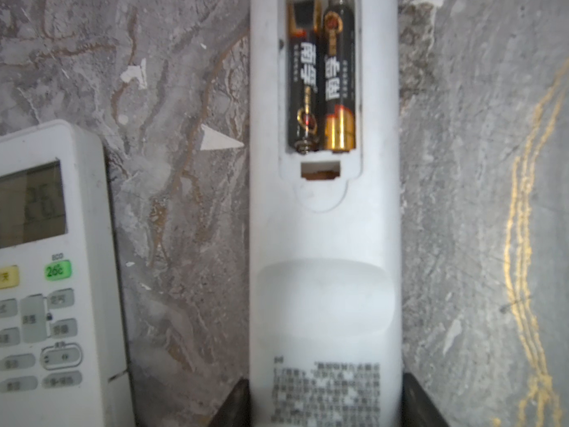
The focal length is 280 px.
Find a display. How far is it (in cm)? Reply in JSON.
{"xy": [26, 194], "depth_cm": 10.9}
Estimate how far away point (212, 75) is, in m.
0.114
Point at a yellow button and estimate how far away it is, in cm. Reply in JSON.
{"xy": [4, 277], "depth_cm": 10.7}
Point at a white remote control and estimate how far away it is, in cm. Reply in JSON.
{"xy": [56, 376], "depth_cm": 10.3}
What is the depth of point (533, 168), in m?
0.092
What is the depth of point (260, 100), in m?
0.087
